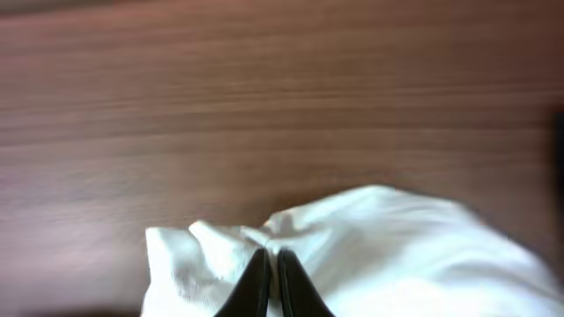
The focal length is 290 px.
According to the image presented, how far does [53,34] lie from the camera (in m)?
0.20

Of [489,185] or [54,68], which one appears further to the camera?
[54,68]

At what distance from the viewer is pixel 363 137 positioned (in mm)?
182

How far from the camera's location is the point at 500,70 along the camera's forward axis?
18.9 centimetres

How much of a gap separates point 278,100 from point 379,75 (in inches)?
2.75

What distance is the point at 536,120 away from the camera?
0.595 ft

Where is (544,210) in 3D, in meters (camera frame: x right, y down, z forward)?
(0.159, 0.032, 0.169)

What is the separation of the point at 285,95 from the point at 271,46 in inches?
1.49

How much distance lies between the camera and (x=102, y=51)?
0.654ft

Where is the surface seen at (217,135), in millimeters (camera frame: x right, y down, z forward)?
(-40, -14, 184)

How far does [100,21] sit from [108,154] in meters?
0.10

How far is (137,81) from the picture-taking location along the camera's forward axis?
194mm

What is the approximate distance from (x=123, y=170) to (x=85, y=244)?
49mm

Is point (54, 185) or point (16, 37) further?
point (16, 37)

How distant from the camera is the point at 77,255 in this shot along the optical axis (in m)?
0.17

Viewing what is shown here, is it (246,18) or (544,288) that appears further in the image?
(246,18)

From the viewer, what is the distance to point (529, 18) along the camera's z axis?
197mm

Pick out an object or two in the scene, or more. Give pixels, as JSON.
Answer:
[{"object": "white fabric", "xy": [263, 239]}]
